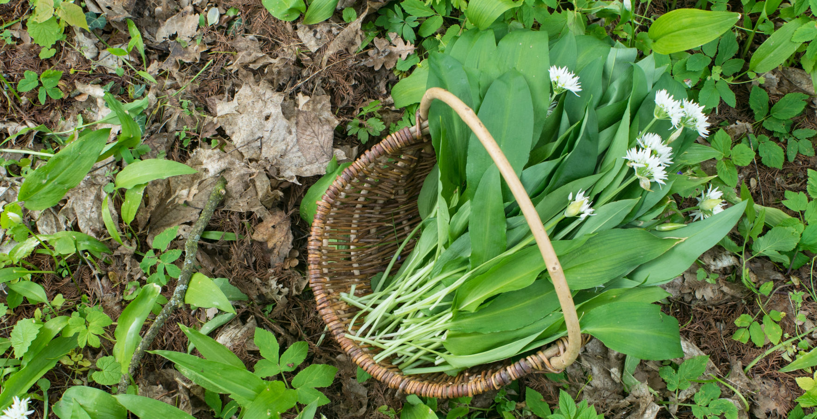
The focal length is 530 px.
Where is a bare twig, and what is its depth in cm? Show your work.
Location: (180, 283)
Edges: (122, 393), (225, 179)
Size in pixels = √((225 − 122)² + (393 − 179)²) = 237 px
Actual size ≈ 27.4 cm
Depth = focal length × actual size ÷ size in pixels = 530 × 27.4 ÷ 237 = 61.3 cm
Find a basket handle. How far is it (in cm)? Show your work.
Location: (526, 212)
Edges: (438, 87), (580, 347)
Size in pixels = √((580 − 438)² + (347 − 87)²) = 296 px
Actual size ≈ 23.7 cm
Depth = focal length × actual size ÷ size in pixels = 530 × 23.7 ÷ 296 = 42.4 cm
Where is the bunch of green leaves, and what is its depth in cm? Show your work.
Location: (550, 177)
Edges: (466, 367), (610, 40)
Size in pixels = √((610 − 466)² + (367 − 40)²) = 357 px
Actual size ≈ 34.4 cm
Depth = focal length × actual size ÷ size in pixels = 530 × 34.4 ÷ 357 = 51.1 cm
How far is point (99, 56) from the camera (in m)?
0.703
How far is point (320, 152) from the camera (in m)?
0.665
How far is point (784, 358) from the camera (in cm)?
65.7
